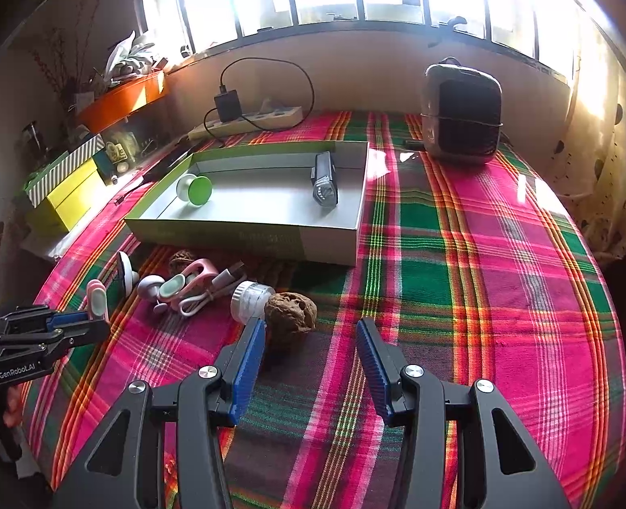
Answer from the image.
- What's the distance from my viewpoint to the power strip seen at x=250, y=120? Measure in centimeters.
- Looks like 42.8 cm.
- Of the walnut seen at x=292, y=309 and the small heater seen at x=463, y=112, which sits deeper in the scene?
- That would be the small heater.
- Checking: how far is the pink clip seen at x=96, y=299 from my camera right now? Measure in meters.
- 0.136 m from the camera.
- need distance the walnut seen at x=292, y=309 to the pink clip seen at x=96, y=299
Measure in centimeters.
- They're about 15.9 cm apart.
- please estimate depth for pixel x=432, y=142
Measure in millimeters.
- The camera is 270 mm from pixel x=432, y=142.
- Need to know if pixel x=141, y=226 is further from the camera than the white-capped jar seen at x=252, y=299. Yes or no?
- yes
